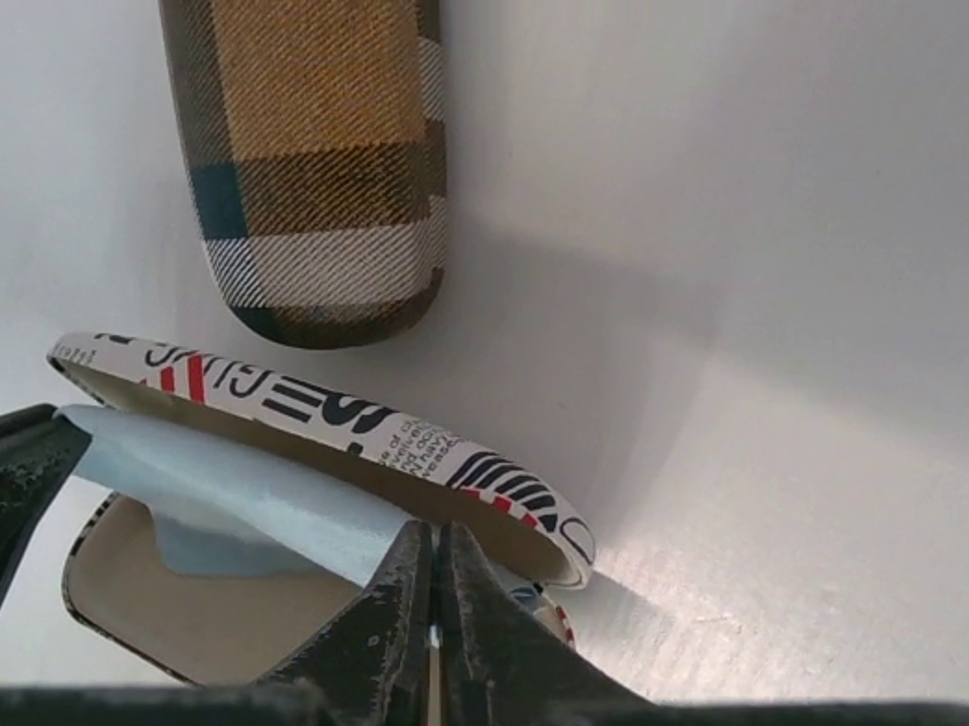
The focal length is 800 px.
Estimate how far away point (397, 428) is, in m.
0.16
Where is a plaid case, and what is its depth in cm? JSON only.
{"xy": [308, 75], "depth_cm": 16.3}
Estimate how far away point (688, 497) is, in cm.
18.0
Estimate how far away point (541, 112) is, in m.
0.17
